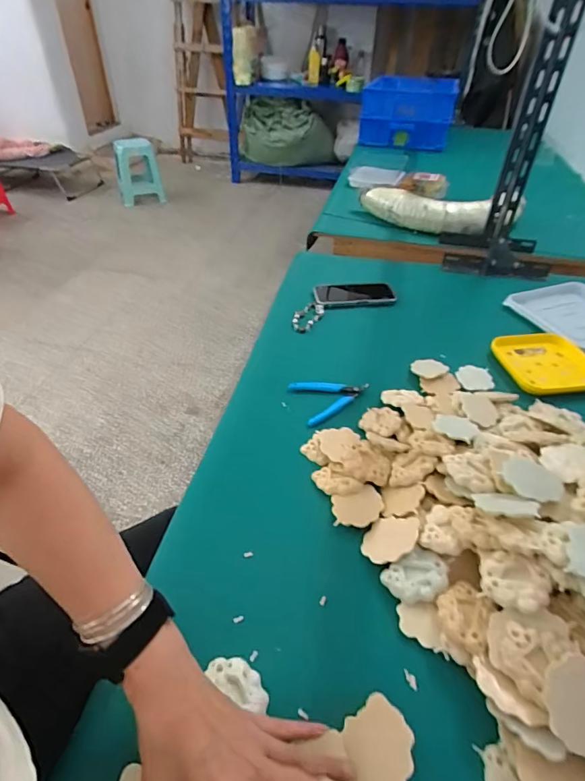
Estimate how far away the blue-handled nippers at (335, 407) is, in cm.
68.1
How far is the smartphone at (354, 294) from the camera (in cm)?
94.7
